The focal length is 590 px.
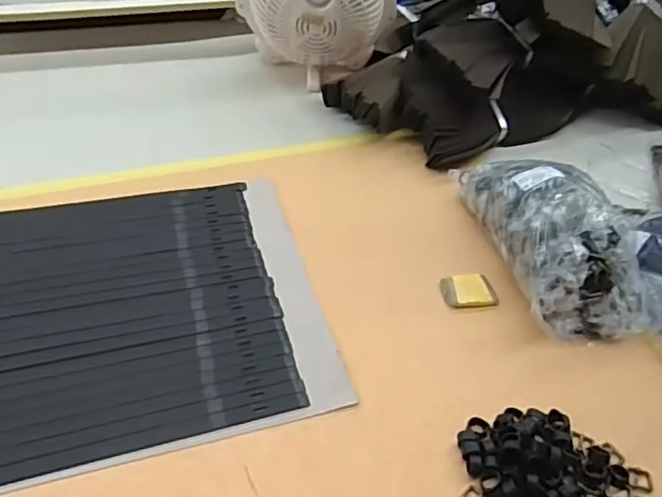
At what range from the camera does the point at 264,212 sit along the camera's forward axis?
0.75 metres

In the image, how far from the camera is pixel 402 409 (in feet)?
1.76

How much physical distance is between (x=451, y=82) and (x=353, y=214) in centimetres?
27.5

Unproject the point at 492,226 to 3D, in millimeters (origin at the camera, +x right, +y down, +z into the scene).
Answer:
(195, -26, 704)

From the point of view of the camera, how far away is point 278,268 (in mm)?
670

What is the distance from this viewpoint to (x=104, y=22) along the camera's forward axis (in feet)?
3.76

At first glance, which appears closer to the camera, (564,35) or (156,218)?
(156,218)

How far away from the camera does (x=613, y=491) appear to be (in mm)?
474

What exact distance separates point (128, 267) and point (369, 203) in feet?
0.98

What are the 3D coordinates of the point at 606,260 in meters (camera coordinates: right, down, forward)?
(0.294, 0.013, 0.617)

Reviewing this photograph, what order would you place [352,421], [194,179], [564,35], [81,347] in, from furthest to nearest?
1. [564,35]
2. [194,179]
3. [81,347]
4. [352,421]

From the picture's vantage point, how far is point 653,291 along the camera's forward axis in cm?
62.8

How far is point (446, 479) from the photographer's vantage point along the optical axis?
483 millimetres

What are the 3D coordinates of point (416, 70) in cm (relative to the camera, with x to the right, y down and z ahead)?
(13.2, -27.3, 90.3)

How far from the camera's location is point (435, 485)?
48.0cm

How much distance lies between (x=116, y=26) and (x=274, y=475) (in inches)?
38.05

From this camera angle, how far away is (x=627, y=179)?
0.85m

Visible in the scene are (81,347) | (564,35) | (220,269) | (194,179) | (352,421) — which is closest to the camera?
(352,421)

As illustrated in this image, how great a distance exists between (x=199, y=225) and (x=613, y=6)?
779 mm

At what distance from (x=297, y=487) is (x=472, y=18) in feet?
2.75

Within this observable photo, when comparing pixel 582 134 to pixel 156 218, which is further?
pixel 582 134

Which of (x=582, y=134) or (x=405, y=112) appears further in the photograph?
(x=582, y=134)

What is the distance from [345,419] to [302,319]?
4.82 inches
